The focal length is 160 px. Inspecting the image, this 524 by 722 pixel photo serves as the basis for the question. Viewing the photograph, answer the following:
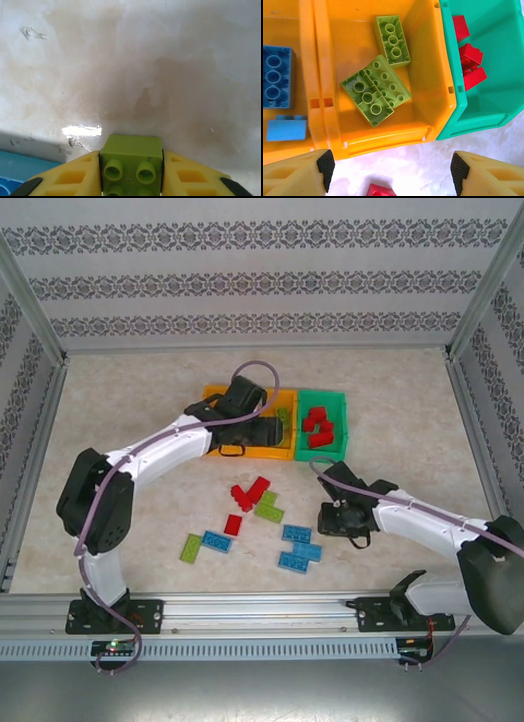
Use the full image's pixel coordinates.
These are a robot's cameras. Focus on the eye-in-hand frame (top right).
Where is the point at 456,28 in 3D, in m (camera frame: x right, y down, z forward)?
(0.092, -0.099, 0.224)

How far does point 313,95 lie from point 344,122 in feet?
0.263

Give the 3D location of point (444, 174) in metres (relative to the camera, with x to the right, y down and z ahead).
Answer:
(0.079, 0.110, 0.233)

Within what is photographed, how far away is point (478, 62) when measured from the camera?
0.231 meters

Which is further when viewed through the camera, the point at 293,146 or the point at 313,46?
the point at 293,146

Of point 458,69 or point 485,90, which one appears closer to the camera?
point 458,69

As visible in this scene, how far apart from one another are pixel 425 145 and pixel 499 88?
141 millimetres

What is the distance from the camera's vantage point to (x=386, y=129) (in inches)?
7.00

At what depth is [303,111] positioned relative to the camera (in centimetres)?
18.5

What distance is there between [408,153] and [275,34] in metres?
0.222

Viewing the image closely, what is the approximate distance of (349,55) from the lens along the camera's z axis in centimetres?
20.6

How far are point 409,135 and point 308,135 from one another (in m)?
0.106

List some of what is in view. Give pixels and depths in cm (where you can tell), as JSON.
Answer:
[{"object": "green container", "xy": [475, 122], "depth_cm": 21.1}, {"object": "red brick", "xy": [381, 190]}]

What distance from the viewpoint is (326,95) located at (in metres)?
0.123

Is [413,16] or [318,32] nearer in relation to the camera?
[318,32]

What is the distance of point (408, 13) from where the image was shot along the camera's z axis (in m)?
0.210

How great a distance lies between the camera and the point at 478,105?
260 mm

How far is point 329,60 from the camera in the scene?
0.418 feet
